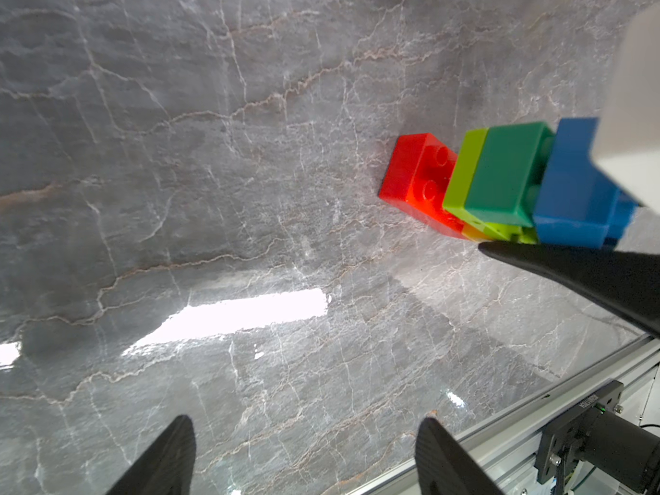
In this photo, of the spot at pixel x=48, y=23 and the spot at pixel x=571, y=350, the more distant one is the spot at pixel x=571, y=350.
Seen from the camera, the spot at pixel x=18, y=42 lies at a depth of eight centimetres.
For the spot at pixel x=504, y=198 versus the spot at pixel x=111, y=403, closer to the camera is the spot at pixel x=111, y=403.
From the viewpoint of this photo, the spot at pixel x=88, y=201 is ten centimetres away.
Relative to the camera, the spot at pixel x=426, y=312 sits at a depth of twenty-one centimetres.
